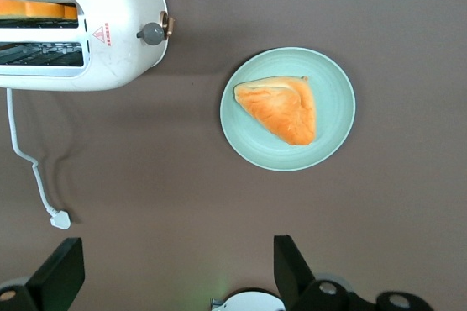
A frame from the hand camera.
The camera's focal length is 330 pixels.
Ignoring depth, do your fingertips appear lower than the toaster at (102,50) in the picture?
Yes.
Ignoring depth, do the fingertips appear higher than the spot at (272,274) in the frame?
Yes.
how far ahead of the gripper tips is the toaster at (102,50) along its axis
205 millimetres.
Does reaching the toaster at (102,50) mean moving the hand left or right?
That's left.
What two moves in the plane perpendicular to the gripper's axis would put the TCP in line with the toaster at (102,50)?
It's 98 millimetres to the left and 106 millimetres up.
